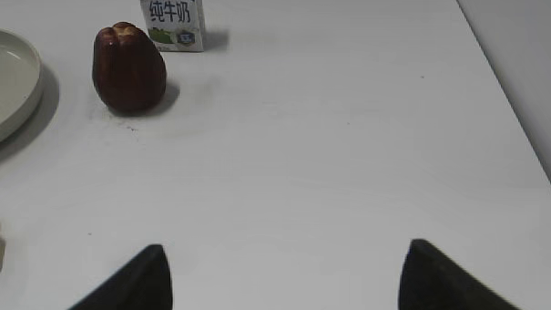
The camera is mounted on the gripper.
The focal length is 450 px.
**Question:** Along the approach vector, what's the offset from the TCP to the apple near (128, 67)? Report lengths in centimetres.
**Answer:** 34.4

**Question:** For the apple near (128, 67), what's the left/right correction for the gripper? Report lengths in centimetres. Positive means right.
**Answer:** -14.7

